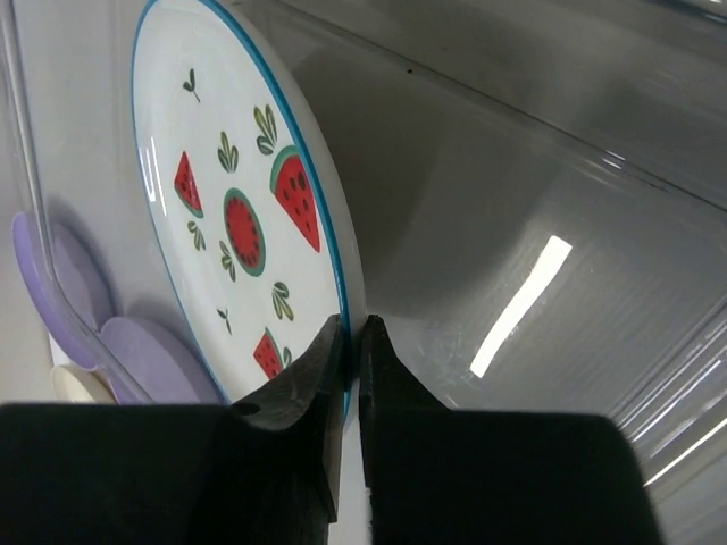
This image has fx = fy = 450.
**Question:** I'm trying to tell which is farther from the camera, the point at (618,32) or the point at (340,351).
[a] the point at (340,351) [b] the point at (618,32)
**Answer:** b

**Question:** Camera-to-point at (172,199) range?
[a] 129mm [b] 238mm [c] 441mm [d] 70mm
**Answer:** b

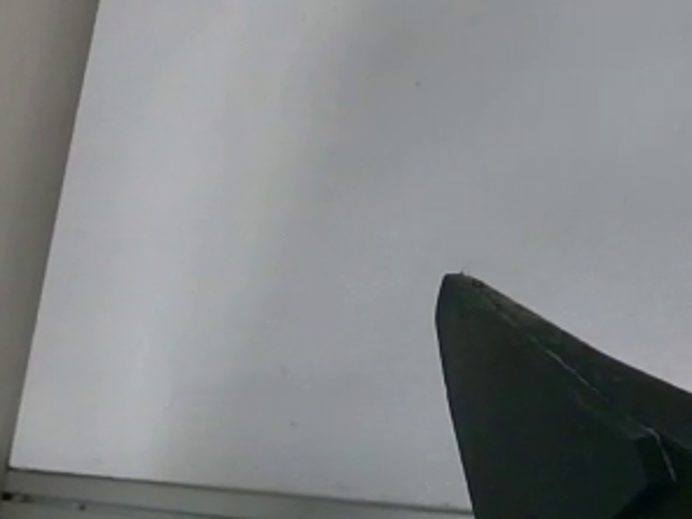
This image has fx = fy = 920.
**Question:** I'm trying to tell which is farther from the camera, the point at (358,279) or the point at (555,421).
[a] the point at (358,279) [b] the point at (555,421)
**Answer:** a

**Question:** Camera-to-point at (517,265) range?
[a] 815mm [b] 552mm
**Answer:** b

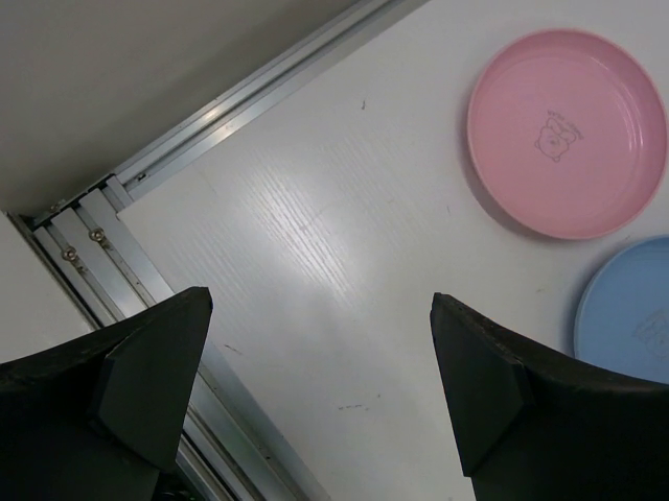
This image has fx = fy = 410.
**Question:** I'm trying to tell which is farther from the camera, the point at (88,470) or the point at (309,283).
[a] the point at (88,470) [b] the point at (309,283)
**Answer:** b

**Question:** Camera-to-point at (340,475) range?
[a] 362mm [b] 224mm
**Answer:** a

